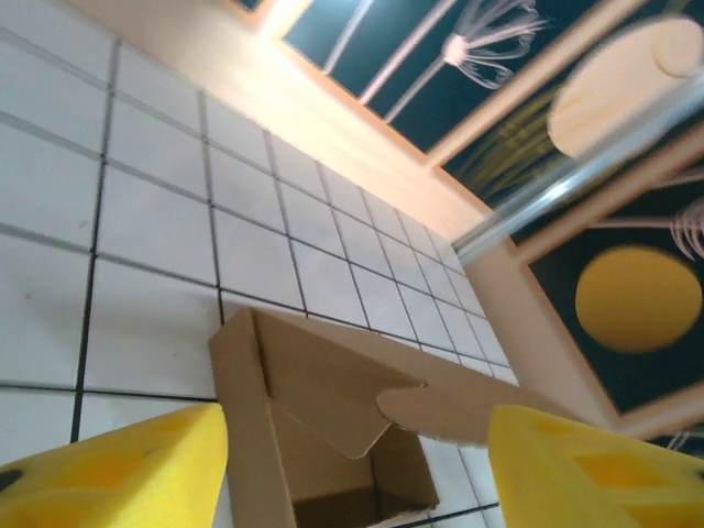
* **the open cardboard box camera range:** 232 mm.
